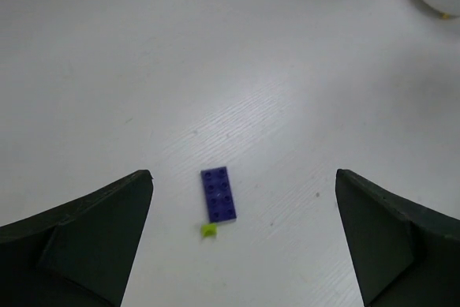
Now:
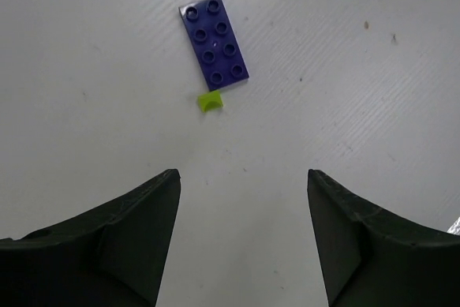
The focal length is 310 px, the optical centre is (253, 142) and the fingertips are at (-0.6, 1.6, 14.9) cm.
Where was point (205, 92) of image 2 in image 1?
[206, 224]
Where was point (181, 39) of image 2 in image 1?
[198, 189]
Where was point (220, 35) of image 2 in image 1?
[222, 189]
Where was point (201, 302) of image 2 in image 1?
out of view
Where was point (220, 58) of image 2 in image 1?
[220, 203]
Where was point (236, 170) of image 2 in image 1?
[219, 284]
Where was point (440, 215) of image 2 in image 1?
out of view
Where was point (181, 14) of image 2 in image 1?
[201, 175]
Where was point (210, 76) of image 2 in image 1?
[211, 213]
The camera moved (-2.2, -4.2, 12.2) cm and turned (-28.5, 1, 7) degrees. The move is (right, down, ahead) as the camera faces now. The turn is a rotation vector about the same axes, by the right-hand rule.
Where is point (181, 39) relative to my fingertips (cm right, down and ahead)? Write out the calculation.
Match in image 1: (198, 189)
Lens distortion: small
Corrected for the turn = (198, 189) rotated by (28.5, -1, -7) degrees = (186, 38)
Disparity in x = 186 − 181 = 5 px, too small to triangulate
Depth by eye ≈ 22.7 cm
Right of the camera = (x − centre x) × depth / focal length = (181 − 253) × 22.7 / 310 = -5.3 cm
Down from the camera = (y − centre y) × depth / focal length = (39 − 142) × 22.7 / 310 = -7.5 cm
Offset = (right, down, depth) − fingertips = (-5.3, -7.5, 22.7) − (-0.6, 1.6, 14.9) = (-4.7, -9.1, 7.8) cm
Between the fingers? no
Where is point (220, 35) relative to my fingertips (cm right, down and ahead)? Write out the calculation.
Match in image 1: (222, 189)
Lens distortion: small
Corrected for the turn = (222, 189) rotated by (28.5, -1, -7) degrees = (211, 34)
Disparity in x = 211 − 220 = -9 px, too small to triangulate
Depth by eye ≈ 22.3 cm
Right of the camera = (x − centre x) × depth / focal length = (220 − 253) × 22.3 / 310 = -2.4 cm
Down from the camera = (y − centre y) × depth / focal length = (35 − 142) × 22.3 / 310 = -7.7 cm
Offset = (right, down, depth) − fingertips = (-2.4, -7.7, 22.3) − (-0.6, 1.6, 14.9) = (-1.8, -9.3, 7.4) cm
Between the fingers? no
